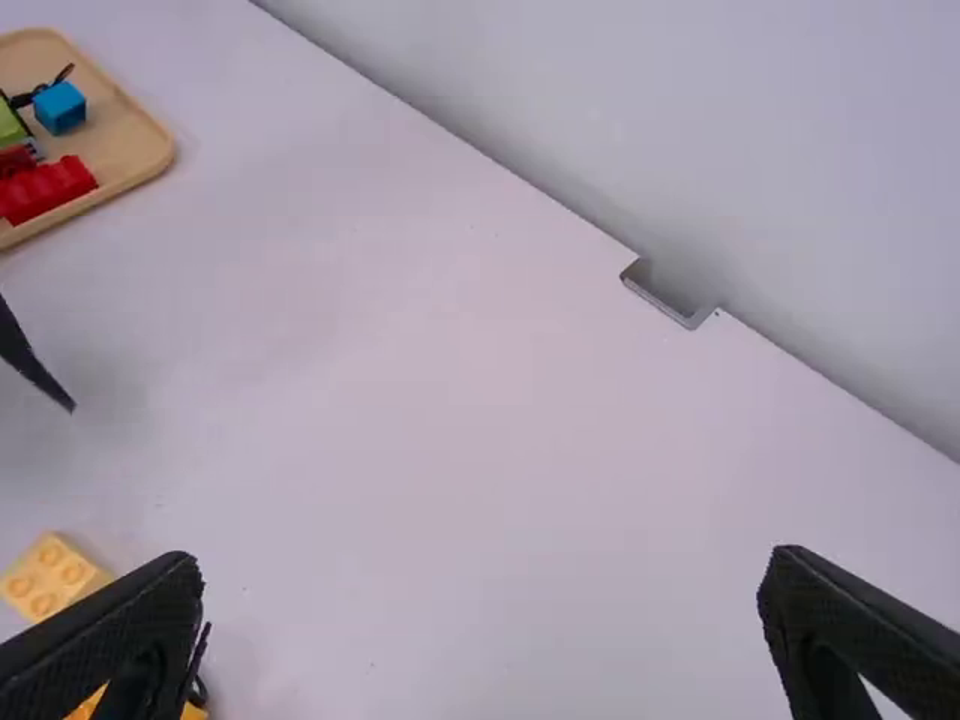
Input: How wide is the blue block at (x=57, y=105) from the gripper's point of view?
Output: 3.9 cm.
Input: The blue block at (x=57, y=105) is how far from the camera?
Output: 46.3 cm.
